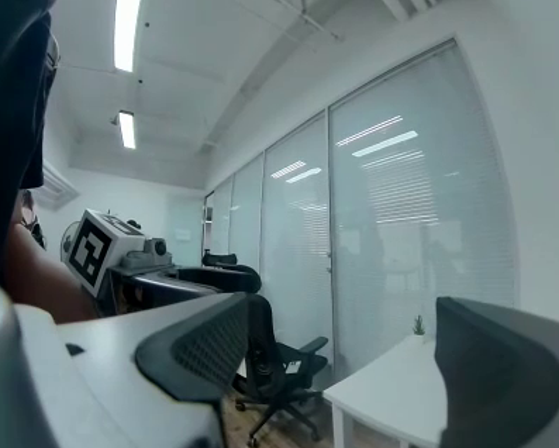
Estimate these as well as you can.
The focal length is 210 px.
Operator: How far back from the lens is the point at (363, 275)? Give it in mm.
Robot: 1183 millimetres
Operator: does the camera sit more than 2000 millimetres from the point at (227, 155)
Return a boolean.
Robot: true
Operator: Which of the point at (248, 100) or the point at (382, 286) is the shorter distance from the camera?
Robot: the point at (382, 286)
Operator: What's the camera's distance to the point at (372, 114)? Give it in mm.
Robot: 1169 millimetres
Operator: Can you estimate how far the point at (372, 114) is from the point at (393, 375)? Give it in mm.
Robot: 1397 millimetres
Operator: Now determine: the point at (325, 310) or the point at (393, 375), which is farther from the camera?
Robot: the point at (325, 310)
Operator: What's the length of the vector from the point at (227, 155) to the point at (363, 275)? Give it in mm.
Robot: 3376 millimetres
